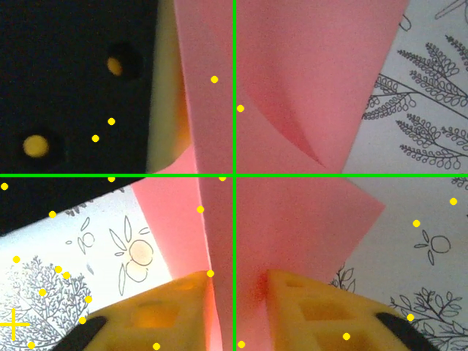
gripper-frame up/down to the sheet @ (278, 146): up: 42 millimetres
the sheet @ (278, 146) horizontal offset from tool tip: right: 12 millimetres
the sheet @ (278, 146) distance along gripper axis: 14 millimetres
